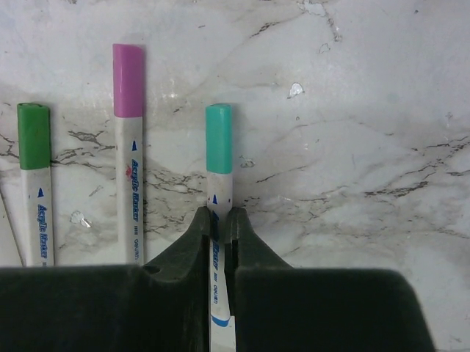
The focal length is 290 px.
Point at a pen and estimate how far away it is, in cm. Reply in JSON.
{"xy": [217, 114], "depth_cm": 12.6}
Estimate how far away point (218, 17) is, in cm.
12.3
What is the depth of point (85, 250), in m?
0.16
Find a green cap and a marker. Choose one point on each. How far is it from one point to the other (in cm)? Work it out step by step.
Green cap: at (33, 115), depth ~ 13.1 cm
Marker: at (128, 56), depth ~ 12.2 cm
Gap in the image plane ~ 5.3 cm
Depth gap = 13.1 - 12.2 = 0.9 cm
Total distance = sqrt(gap in the image plane**2 + depth gap**2) = sqrt(5.3**2 + 0.9**2) = 5.4 cm
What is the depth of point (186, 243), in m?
0.10
